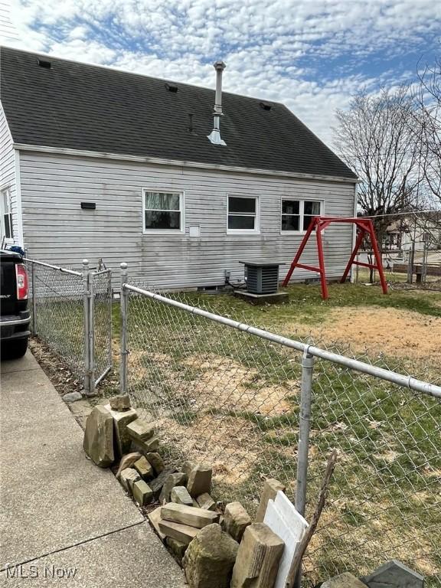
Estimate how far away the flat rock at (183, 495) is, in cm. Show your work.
Endpoints: (170, 499), (192, 499)
True size ≈ 12.2 cm
Size in pixels = 192 − 170 = 22 px
Focal length ≈ 420 px
Distance = focal length × true size ÷ size in pixels = 420 × 12.2 ÷ 22 = 232.9 cm
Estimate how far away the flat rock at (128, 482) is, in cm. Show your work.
Endpoints: (135, 469), (123, 487)
True size ≈ 13.9 cm
Size in pixels = √((135 − 123)² + (487 − 469)²) = 22 px
Distance = focal length × true size ÷ size in pixels = 420 × 13.9 ÷ 22 = 265.4 cm
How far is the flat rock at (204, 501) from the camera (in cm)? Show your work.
Endpoints: (195, 501), (215, 501)
True size ≈ 11.5 cm
Size in pixels = 215 − 195 = 20 px
Distance = focal length × true size ÷ size in pixels = 420 × 11.5 ÷ 20 = 241.5 cm
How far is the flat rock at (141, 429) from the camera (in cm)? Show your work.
Endpoints: (126, 430), (153, 430)
True size ≈ 18.6 cm
Size in pixels = 153 − 126 = 27 px
Distance = focal length × true size ÷ size in pixels = 420 × 18.6 ÷ 27 = 289.3 cm
